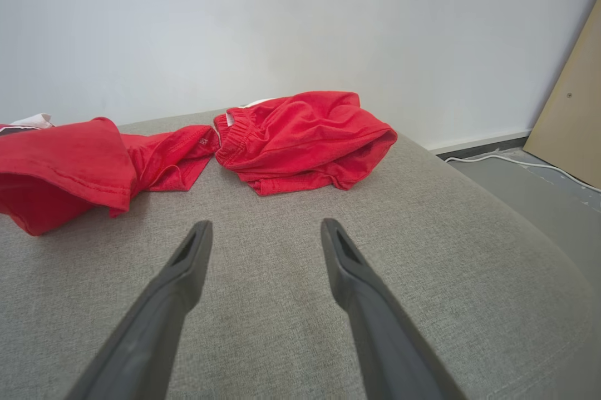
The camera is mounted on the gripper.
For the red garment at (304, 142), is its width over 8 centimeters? Yes
